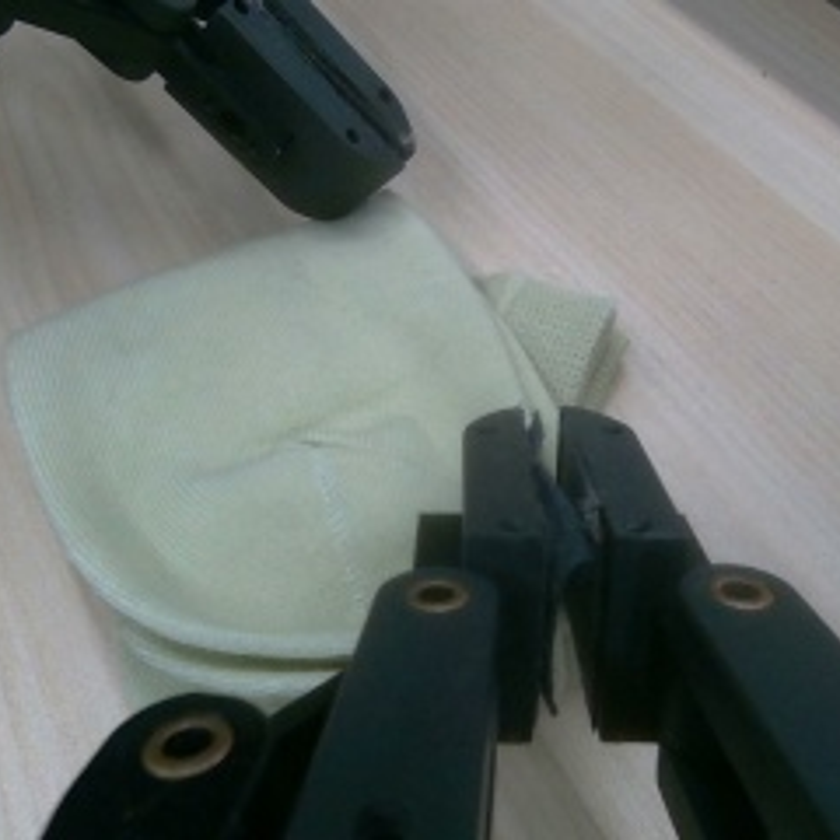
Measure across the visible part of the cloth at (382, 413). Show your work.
Real size: about 9.4 cm
Endpoints: (71, 555), (610, 310)
Size in pixels = sqrt((610 - 71)^2 + (555 - 310)^2) = 592 px
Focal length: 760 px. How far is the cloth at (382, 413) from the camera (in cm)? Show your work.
Distance from the camera = focal length * real size / size in pixels = 760 * 9.4 / 592 = 12.1 cm
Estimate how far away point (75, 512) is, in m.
0.111
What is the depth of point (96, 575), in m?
0.103
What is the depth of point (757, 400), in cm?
13.9
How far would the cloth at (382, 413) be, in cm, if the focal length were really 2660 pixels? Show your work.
Distance from the camera = focal length * real size / size in pixels = 2660 * 9.4 / 592 = 42.2 cm
